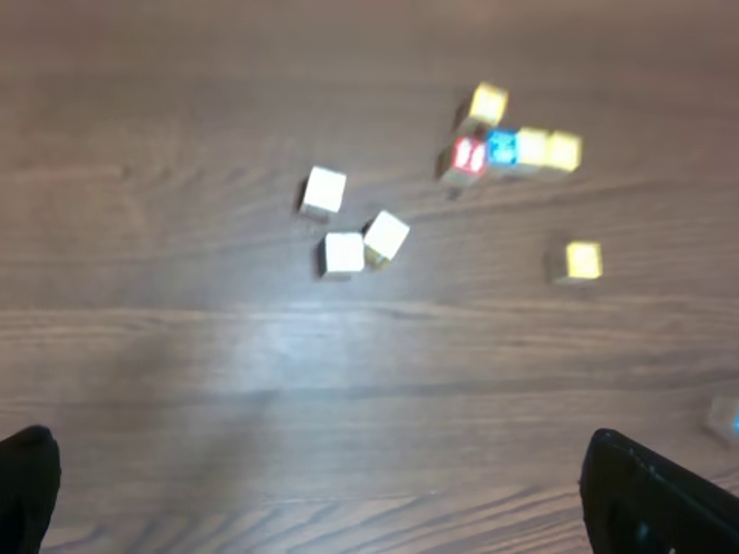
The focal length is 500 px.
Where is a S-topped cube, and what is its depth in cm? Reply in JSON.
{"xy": [388, 230], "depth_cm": 41.9}
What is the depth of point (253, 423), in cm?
40.2
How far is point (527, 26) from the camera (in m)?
0.52
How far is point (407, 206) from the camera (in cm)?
45.8
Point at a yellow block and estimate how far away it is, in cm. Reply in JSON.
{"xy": [582, 251], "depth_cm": 44.7}
